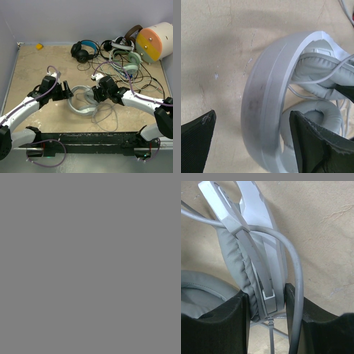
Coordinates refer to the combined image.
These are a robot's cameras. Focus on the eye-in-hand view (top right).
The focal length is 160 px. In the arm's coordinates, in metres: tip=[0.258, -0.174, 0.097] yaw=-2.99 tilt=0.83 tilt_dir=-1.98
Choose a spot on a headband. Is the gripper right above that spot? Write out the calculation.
Headband: pixel (260, 93)
Where the gripper would land: (255, 114)
Error right in the picture ≈ -0.001 m
Error up in the picture ≈ 0.021 m
Picture right, in the arm's axes = (cos(yaw), sin(yaw)) = (cos(-2.99), sin(-2.99)) = (-0.989, -0.151)
Picture up, in the arm's axes = (-sin(yaw), cos(yaw)) = (0.151, -0.989)
Move = error right × picture right + error up × picture up = -0.001 × (-0.989, -0.151) + 0.021 × (0.151, -0.989) = (0.004, -0.021) m
Goal = tip + move = (0.258, -0.174) + (0.004, -0.021) = (0.262, -0.195) m
Distance to move = √(0.004² + (-0.021)²) = 0.021 m
Lined up (within 0.02 m)? 0.021 ≥ 0.02, so no
